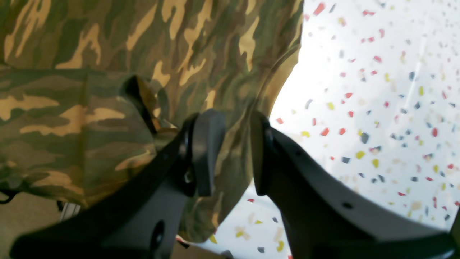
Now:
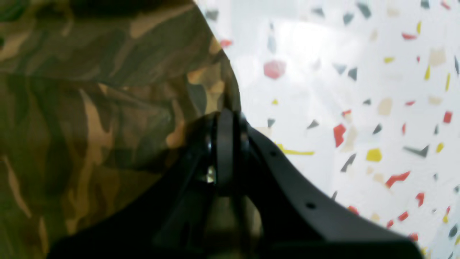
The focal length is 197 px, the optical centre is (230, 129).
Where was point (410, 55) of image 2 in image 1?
out of view
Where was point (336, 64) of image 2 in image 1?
out of view
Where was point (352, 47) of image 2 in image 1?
out of view
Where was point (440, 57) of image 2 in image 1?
out of view
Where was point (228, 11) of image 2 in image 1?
out of view
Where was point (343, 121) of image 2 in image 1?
out of view
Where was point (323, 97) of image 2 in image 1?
out of view
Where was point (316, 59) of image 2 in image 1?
out of view
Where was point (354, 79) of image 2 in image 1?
out of view
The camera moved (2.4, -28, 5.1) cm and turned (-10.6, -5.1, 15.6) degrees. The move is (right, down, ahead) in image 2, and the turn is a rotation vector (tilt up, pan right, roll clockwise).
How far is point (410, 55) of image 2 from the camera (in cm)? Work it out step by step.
Same point in image 1: out of view, so can't triangulate
Depth ~ 13.2 cm
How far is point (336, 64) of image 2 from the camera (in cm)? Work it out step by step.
Same point in image 1: out of view, so can't triangulate
Depth ~ 12.5 cm
